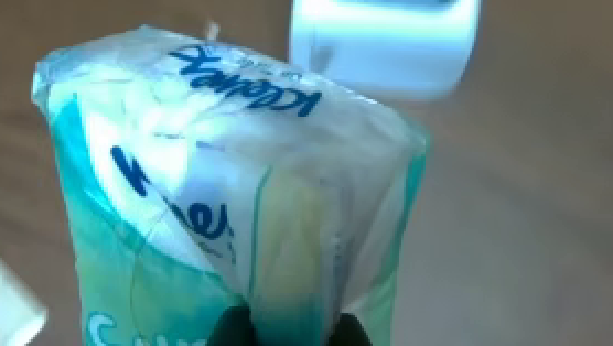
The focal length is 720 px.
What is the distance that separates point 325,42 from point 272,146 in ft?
0.86

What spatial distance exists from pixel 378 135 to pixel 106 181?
0.126 ft

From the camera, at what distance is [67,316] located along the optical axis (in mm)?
359

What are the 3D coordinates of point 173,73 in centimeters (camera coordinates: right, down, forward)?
(-1.9, -1.4, 10.2)

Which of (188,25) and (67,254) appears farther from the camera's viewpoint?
(188,25)

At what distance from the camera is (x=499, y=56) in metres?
0.40

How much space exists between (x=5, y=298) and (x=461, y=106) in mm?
253

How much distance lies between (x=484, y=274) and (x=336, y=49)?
0.14 m

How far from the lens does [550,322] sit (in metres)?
0.36

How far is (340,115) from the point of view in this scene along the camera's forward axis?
0.10m

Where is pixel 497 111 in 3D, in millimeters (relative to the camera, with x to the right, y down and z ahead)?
(105, -34, 390)

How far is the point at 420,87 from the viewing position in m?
0.37

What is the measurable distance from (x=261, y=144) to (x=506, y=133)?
31.8 centimetres

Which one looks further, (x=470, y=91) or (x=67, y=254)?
(x=470, y=91)

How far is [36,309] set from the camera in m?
0.36

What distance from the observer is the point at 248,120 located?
93 millimetres

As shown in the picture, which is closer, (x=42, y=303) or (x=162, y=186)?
(x=162, y=186)

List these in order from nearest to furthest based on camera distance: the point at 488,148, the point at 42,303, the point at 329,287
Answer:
the point at 329,287 < the point at 42,303 < the point at 488,148

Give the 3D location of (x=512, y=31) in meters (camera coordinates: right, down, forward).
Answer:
(0.118, -0.081, 0.402)

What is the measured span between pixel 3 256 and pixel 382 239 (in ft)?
1.02

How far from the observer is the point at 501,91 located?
39.3cm

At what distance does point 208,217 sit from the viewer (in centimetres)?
9.3

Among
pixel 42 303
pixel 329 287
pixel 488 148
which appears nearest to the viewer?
pixel 329 287
